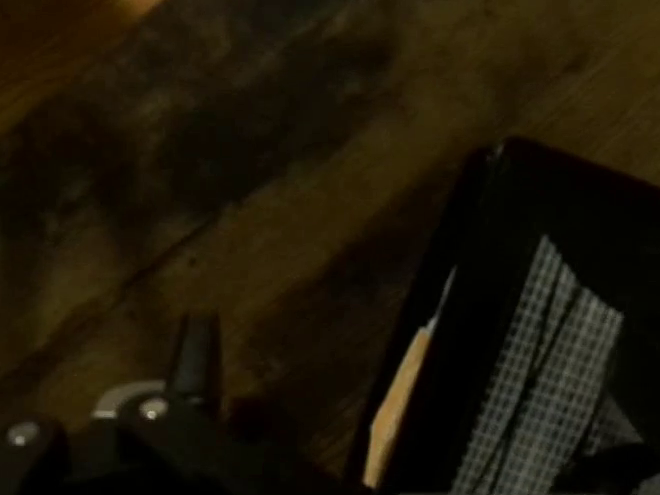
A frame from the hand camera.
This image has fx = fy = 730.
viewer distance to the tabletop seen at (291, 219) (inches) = 8
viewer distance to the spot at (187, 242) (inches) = 8
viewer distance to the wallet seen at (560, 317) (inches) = 6
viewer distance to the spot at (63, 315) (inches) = 8
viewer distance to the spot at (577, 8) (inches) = 8
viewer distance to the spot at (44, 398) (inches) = 8
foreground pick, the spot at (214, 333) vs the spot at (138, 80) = spot at (214, 333)
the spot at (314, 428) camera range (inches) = 8
